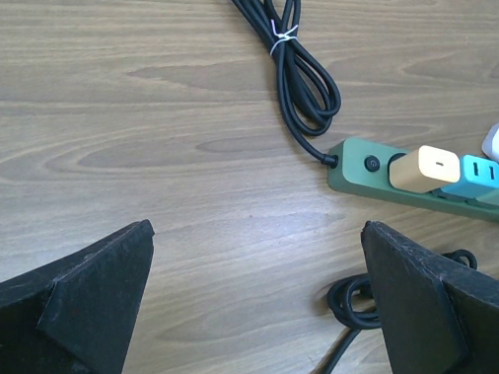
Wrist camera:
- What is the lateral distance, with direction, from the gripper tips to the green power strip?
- 0.076 m right
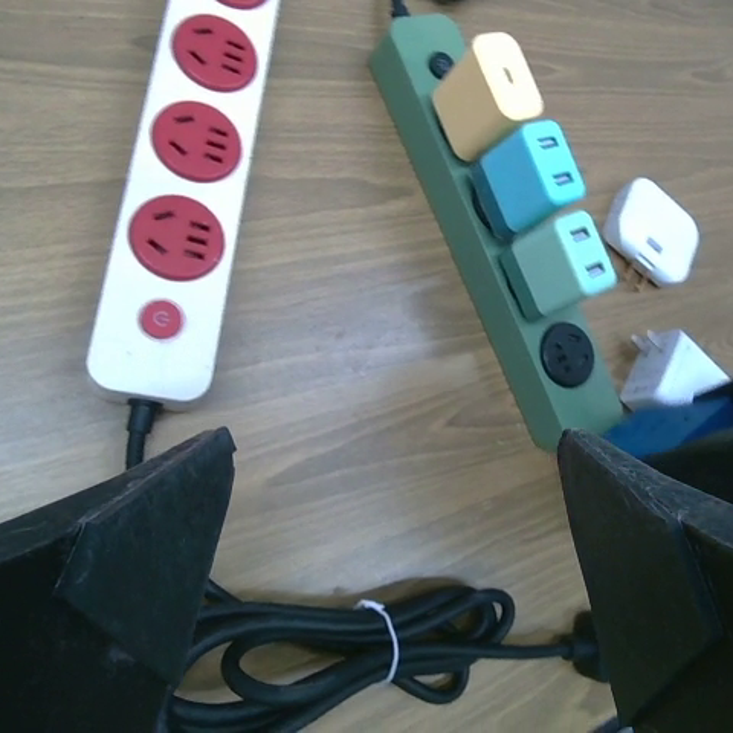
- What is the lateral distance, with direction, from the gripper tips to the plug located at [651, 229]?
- 0.159 m right
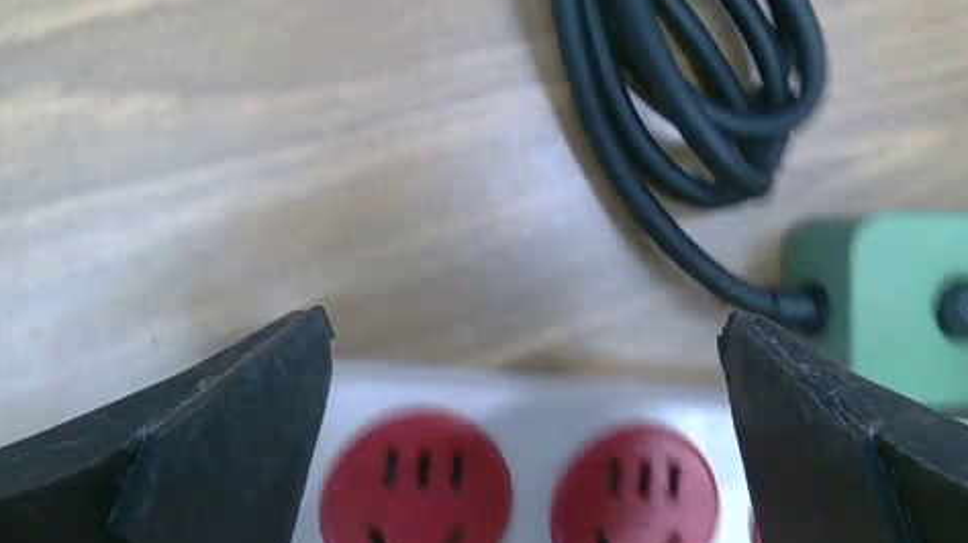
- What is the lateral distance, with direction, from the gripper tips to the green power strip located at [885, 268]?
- 0.081 m right
